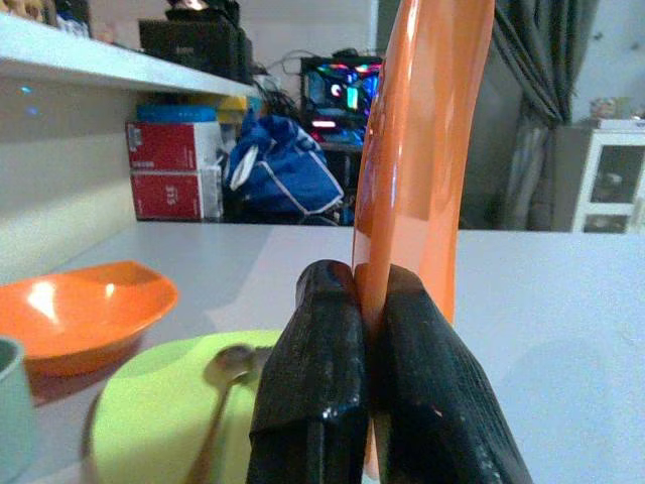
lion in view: no
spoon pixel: (226, 367)
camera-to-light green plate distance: 30.7 cm
